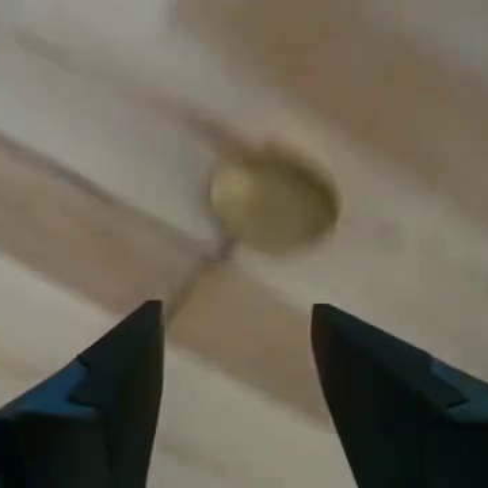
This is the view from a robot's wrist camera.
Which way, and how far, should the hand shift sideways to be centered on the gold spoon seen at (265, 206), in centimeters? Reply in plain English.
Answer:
I'd say 0.8 cm right.
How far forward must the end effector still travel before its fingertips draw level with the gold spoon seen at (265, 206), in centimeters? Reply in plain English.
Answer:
4.3 cm forward.
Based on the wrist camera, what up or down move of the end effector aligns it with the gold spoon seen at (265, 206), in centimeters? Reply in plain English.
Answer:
That's 1.7 cm up, gripper frame.
